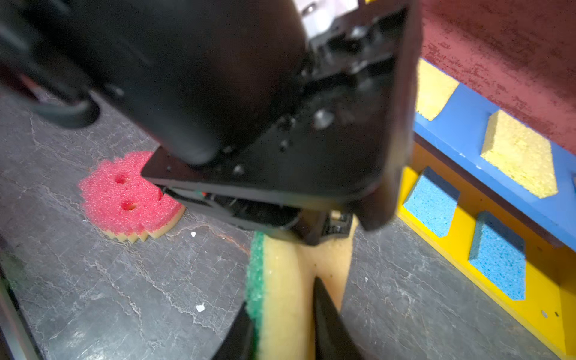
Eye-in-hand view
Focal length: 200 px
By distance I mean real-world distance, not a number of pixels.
A straight line from the spot at (376, 273) to the spot at (88, 309) would be 0.343 m long.
The real-world distance between the spot at (409, 236) and the spot at (49, 163) is approximately 0.535 m.
A string stretched from the spot at (433, 13) to the spot at (52, 219) would measure 0.721 m.
Measured from the camera, the spot at (433, 13) sits behind the spot at (52, 219) by 0.196 m.
The distance from the camera to the spot at (376, 273) is 0.294 m.
Looking through the camera, the spot at (49, 163) is about 0.262 m away.
The spot at (409, 236) lies at roughly 0.341 m from the camera.
Looking through the camera, the spot at (135, 155) is about 0.258 m away.
